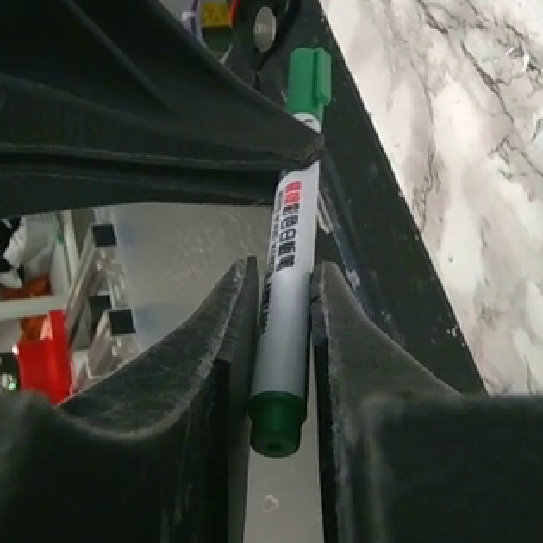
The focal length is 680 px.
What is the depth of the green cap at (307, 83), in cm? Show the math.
Real size ≈ 1.3 cm
Opposite edges: (288, 82), (329, 85)
Size in the image = sqrt((329 - 288)^2 + (85 - 82)^2) = 41 px
Distance from the camera = focal length * real size / size in the image = 680 * 1.3 / 41 = 21.6 cm
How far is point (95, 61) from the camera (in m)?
0.166
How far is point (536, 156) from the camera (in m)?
0.266
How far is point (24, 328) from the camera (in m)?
2.083
